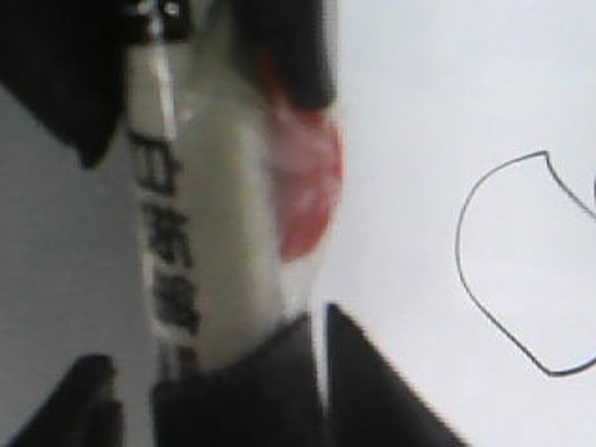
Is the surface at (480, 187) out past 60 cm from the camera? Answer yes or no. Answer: No
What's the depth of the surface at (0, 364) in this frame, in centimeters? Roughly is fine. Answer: About 110 cm
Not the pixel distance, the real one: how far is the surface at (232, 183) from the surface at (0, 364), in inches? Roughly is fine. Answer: About 43 in
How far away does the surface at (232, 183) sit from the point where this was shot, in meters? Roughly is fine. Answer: About 0.09 m
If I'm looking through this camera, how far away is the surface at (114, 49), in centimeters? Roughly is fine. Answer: About 9 cm
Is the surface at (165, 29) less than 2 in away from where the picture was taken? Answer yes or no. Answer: No
